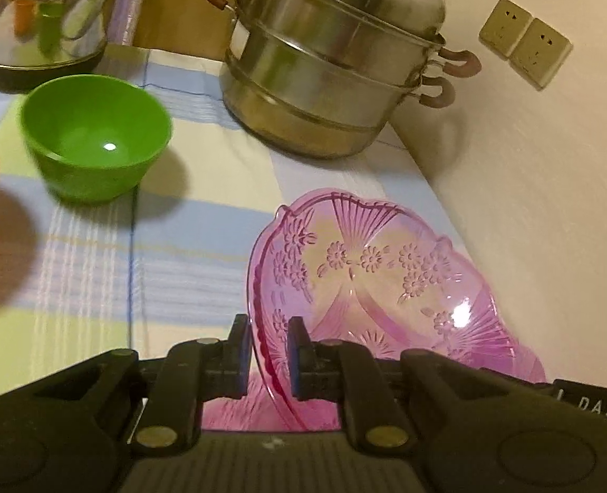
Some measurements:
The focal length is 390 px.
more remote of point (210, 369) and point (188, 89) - point (188, 89)
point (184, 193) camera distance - 39.7 centimeters
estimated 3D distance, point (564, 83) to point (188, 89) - 53.9 centimeters
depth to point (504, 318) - 50.0 centimeters
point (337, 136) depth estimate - 49.5 centimeters
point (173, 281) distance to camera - 32.8 centimeters
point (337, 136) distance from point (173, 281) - 28.6 centimeters
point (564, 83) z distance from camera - 42.0 centimeters
